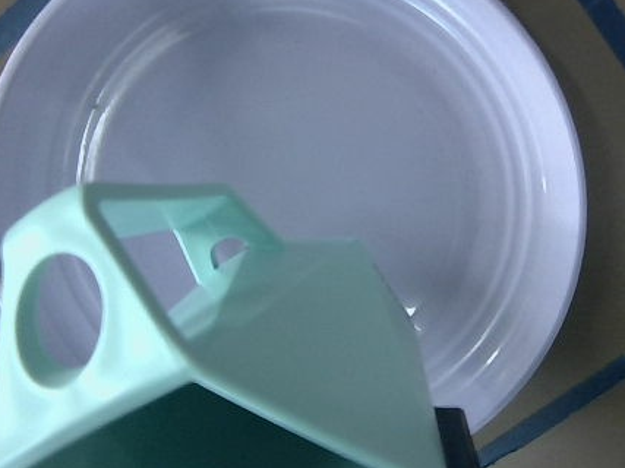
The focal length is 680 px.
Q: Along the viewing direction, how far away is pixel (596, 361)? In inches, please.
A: That's 10.3 in.
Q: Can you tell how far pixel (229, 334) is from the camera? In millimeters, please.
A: 139 mm.
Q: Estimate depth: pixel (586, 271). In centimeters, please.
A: About 25.0 cm.
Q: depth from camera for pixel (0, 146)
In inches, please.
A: Approximately 9.1 in.
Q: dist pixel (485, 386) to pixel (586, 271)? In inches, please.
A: Just about 2.3 in.
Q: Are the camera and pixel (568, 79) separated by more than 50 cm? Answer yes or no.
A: No.
